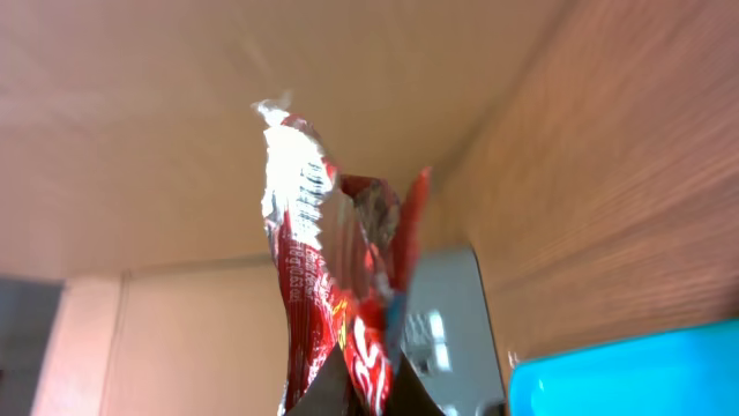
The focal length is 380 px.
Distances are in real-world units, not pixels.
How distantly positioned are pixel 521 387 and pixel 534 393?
0.011m

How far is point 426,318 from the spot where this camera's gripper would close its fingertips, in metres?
0.355

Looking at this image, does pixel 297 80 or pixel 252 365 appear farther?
pixel 252 365

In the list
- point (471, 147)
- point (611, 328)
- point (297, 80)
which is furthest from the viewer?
point (471, 147)

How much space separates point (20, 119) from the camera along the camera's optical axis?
28.2 centimetres

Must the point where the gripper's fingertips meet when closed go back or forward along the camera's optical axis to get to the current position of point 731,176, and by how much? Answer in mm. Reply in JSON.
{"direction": "forward", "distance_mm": 77}

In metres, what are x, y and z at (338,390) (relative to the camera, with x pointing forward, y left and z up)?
(0.062, 0.005, -0.030)

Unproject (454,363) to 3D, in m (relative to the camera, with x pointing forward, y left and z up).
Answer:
(0.413, -0.098, -0.174)

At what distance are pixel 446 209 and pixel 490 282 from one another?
5.36 inches

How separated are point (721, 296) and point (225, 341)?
916 millimetres

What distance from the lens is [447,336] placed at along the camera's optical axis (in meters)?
0.424

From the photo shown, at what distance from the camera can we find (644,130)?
21.2 centimetres

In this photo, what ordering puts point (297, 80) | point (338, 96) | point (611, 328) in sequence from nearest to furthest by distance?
point (611, 328), point (297, 80), point (338, 96)

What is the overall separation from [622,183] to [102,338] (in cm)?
105.8

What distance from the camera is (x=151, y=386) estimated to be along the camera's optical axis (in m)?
0.850

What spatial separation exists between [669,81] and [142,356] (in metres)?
1.042

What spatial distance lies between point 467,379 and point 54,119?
1.483 feet

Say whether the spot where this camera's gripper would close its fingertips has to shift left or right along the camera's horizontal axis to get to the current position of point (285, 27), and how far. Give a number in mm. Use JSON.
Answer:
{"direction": "left", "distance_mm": 53}

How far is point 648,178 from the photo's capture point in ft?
0.698

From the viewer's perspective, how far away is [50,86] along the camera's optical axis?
25.8 cm

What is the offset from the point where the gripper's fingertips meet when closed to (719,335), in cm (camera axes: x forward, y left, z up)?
(7.7, -16.3, -2.5)

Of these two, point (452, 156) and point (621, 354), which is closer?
point (621, 354)

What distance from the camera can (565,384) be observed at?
0.942ft

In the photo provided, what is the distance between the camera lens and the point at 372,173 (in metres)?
0.453

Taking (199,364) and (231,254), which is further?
(199,364)

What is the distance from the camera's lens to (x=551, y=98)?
0.290 meters

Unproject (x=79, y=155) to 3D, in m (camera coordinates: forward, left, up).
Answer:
(0.330, 0.256, 0.046)
